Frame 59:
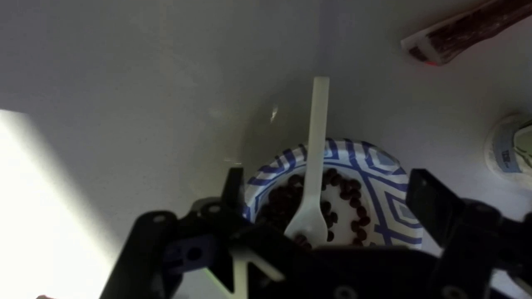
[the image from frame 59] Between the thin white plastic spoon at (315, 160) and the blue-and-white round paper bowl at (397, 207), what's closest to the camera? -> The thin white plastic spoon.
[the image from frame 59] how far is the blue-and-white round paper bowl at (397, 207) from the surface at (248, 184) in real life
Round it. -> Roughly 5 inches.
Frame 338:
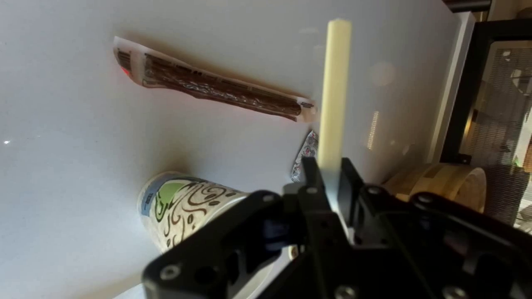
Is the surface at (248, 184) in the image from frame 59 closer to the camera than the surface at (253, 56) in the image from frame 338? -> Yes.
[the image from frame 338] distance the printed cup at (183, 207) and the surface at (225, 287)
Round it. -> Roughly 5 inches.
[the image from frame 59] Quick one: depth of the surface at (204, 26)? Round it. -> Roughly 9 inches.
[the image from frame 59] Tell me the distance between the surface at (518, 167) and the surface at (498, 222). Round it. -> Roughly 7 inches.
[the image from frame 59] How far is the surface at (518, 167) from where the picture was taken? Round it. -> Roughly 9 inches.
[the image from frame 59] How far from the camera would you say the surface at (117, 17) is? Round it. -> Roughly 8 inches.
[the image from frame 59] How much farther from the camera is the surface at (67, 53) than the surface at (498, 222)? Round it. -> Roughly 4 inches.
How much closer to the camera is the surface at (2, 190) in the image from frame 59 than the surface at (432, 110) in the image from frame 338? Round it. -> 18 inches.
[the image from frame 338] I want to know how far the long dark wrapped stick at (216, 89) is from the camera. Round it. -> Roughly 11 inches.
